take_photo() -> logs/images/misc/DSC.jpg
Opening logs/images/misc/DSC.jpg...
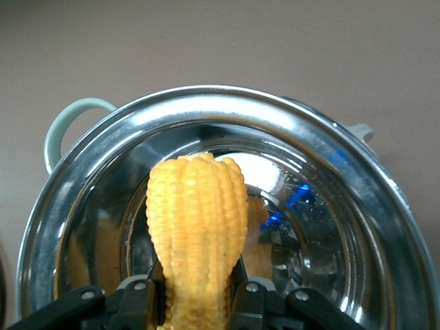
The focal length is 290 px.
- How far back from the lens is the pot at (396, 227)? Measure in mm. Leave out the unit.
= 132
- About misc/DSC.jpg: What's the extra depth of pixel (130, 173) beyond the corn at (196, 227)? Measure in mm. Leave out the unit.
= 80
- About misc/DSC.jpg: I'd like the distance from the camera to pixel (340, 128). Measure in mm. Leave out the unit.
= 141
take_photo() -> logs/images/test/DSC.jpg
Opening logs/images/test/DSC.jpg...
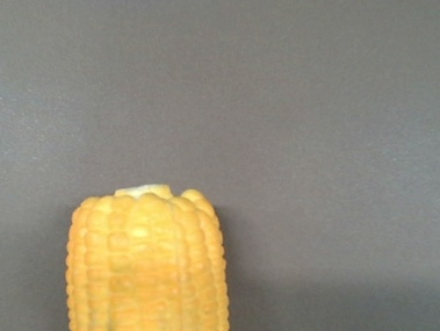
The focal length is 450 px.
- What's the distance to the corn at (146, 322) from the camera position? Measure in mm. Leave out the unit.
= 123
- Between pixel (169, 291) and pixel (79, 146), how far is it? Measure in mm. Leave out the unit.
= 74
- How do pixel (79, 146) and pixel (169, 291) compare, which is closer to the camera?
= pixel (169, 291)
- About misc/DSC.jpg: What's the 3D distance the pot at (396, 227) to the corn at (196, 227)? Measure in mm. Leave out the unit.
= 93
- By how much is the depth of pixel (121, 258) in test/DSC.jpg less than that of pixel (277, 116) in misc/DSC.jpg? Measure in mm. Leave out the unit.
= 29
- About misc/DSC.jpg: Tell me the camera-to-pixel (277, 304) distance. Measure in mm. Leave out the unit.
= 112
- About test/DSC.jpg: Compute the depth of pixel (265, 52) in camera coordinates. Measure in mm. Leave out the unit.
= 179
